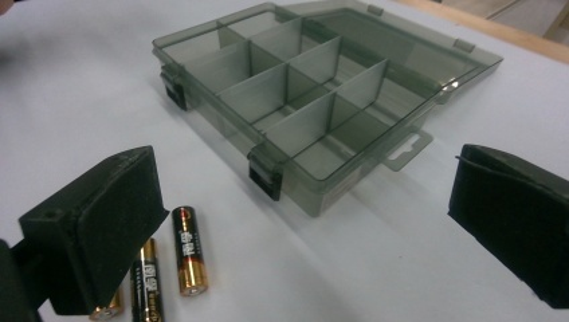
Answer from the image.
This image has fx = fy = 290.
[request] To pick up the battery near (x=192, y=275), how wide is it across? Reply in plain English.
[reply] Looks like 13 mm.
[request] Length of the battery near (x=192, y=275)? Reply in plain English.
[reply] That's around 50 mm.
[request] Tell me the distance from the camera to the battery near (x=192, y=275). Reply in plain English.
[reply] Close to 150 mm.
